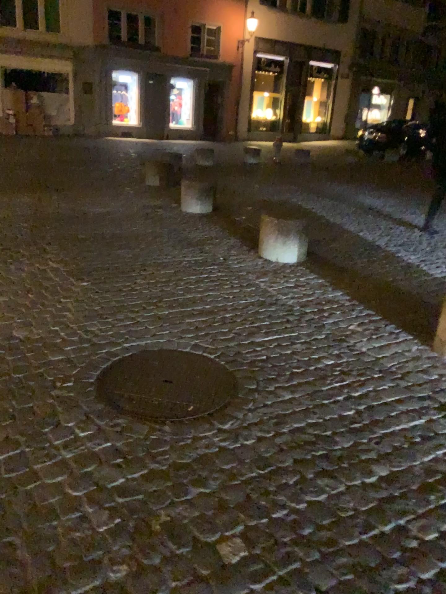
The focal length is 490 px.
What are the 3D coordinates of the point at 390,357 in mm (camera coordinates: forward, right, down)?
(3031, 1046, 416)

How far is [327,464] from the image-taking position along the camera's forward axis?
204cm

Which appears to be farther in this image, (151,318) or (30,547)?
(151,318)

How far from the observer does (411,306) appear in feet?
12.5

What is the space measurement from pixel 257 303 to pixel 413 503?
6.61ft

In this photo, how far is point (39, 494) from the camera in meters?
1.78

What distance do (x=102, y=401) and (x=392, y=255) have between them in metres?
3.61

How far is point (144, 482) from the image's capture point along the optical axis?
186 centimetres

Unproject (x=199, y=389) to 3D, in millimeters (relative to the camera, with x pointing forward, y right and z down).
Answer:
(2504, -115, 511)

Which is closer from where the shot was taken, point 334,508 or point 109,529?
point 109,529

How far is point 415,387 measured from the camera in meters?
2.71

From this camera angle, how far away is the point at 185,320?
10.9 ft

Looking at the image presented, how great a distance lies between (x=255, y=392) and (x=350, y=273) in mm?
2297

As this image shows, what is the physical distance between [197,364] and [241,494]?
0.99m

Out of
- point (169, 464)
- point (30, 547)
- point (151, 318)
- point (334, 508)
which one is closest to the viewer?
point (30, 547)

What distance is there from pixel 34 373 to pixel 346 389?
65.1 inches

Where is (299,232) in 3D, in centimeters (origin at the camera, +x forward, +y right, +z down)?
(486, 77, -58)

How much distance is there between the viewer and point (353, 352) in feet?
10.0

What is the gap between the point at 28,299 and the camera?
11.3 feet

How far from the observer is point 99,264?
4.27m

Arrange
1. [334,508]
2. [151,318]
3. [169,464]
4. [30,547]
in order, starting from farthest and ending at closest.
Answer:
[151,318], [169,464], [334,508], [30,547]

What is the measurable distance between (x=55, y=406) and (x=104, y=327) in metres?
0.88
